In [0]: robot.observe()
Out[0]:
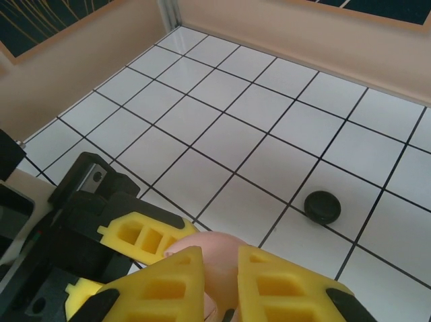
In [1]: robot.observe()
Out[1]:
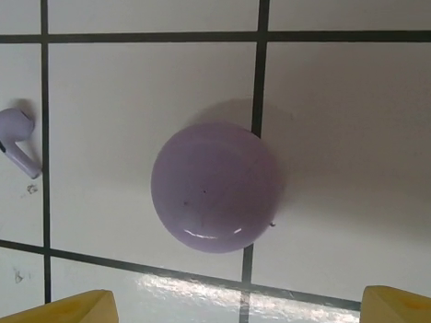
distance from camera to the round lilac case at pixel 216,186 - 129 millimetres
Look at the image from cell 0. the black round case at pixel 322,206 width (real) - 48 millimetres
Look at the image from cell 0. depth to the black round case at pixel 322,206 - 368 millimetres
